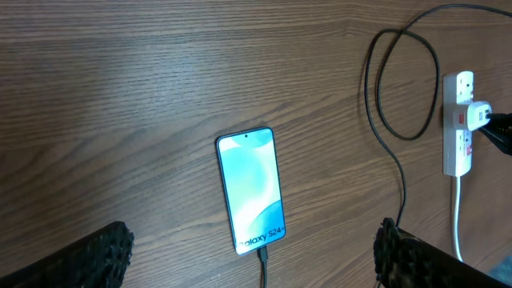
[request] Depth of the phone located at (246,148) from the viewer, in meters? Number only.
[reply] 0.32
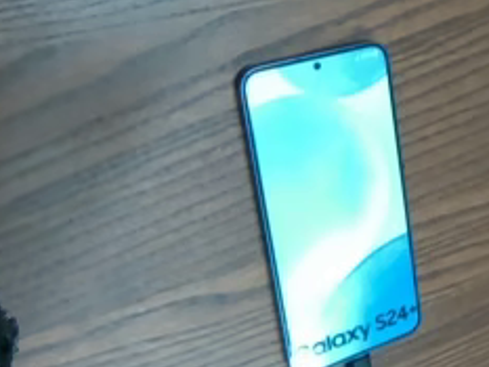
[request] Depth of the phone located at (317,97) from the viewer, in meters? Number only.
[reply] 0.32
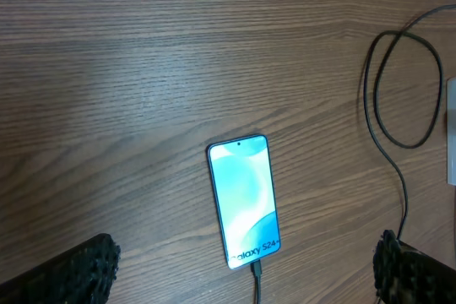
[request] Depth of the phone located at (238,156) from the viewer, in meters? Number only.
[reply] 0.32
